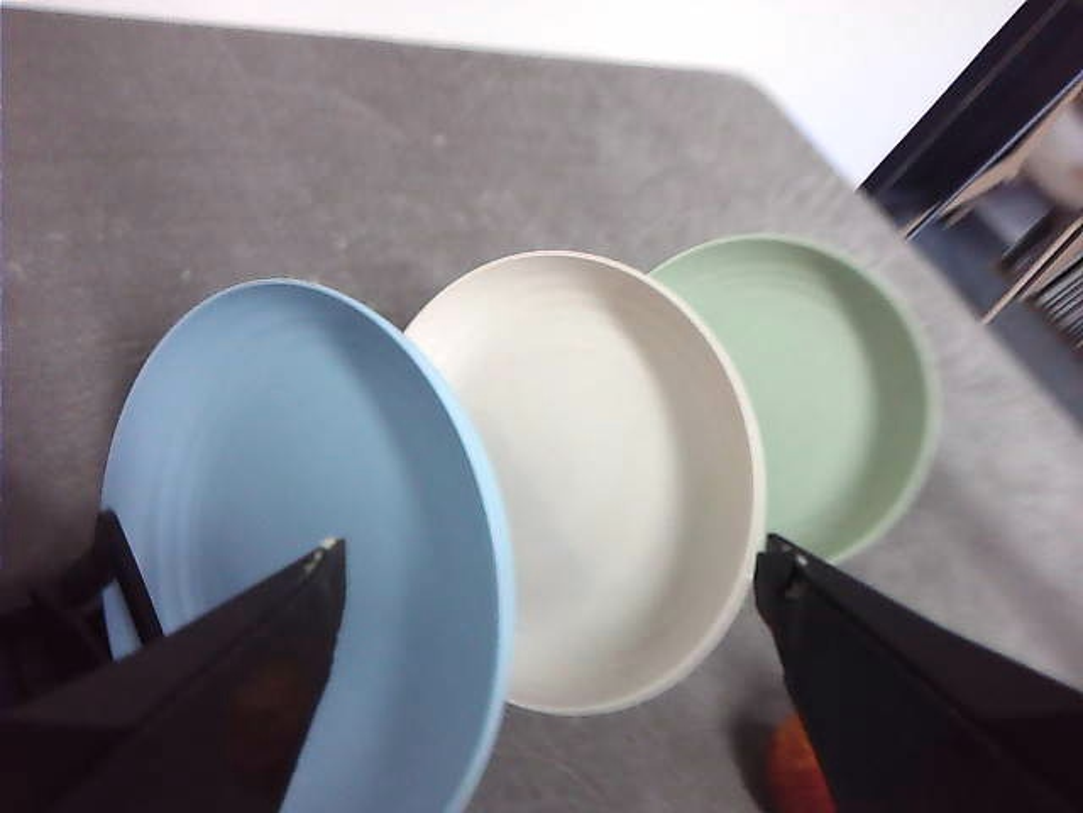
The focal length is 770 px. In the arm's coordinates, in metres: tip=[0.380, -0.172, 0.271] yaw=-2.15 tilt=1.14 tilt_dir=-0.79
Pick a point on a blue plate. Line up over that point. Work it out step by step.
Blue plate: pixel (288, 424)
Where the gripper would land: below the image
Offset right in the image ≈ -0.049 m
Offset up in the image ≈ 0.123 m
Image right, in the arm's axes = (cos(yaw), sin(yaw)) = (cos(-2.15), sin(-2.15)) = (-0.547, -0.837)
Image up, in the arm's axes = (-sin(yaw), cos(yaw)) = (0.837, -0.547)
Move = offset right × image right + offset up × image up = -0.049 × (-0.547, -0.837) + 0.123 × (0.837, -0.547) = (0.130, -0.026) m
New position = tip + move = (0.380, -0.172) + (0.130, -0.026) = (0.510, -0.198) m
Distance to move = √(0.130² + (-0.026)²) = 0.133 m
Lined up before the move (within 0.02 m)? 0.133 ≥ 0.02, so no
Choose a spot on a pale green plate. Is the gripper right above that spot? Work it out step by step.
Pale green plate: pixel (824, 348)
Where the gripper would land: below the image
Offset right in the image ≈ 0.222 m
Offset up in the image ≈ 0.258 m
Image right, in the arm's axes = (cos(yaw), sin(yaw)) = (cos(-2.15), sin(-2.15)) = (-0.547, -0.837)
Image up, in the arm's axes = (-sin(yaw), cos(yaw)) = (0.837, -0.547)
Move = offset right × image right + offset up × image up = 0.222 × (-0.547, -0.837) + 0.258 × (0.837, -0.547) = (0.095, -0.327) m
New position = tip + move = (0.380, -0.172) + (0.095, -0.327) = (0.475, -0.499) m
Distance to move = √(0.095² + (-0.327)²) = 0.341 m
Lined up (within 0.02 m)? 0.341 ≥ 0.02, so no
